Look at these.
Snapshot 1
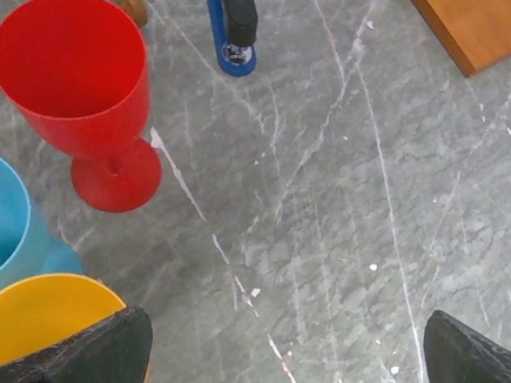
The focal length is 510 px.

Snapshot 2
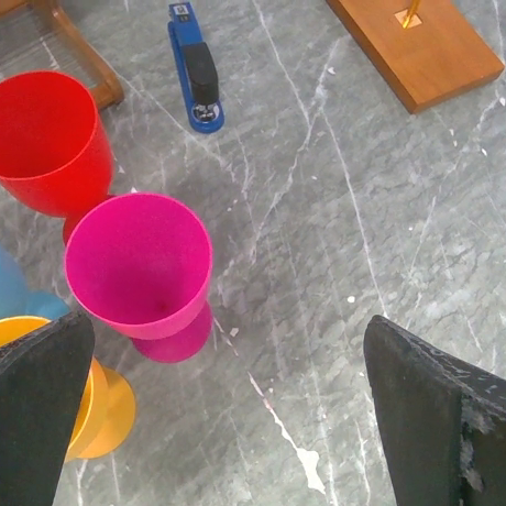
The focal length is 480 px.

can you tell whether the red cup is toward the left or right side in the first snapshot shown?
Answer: left
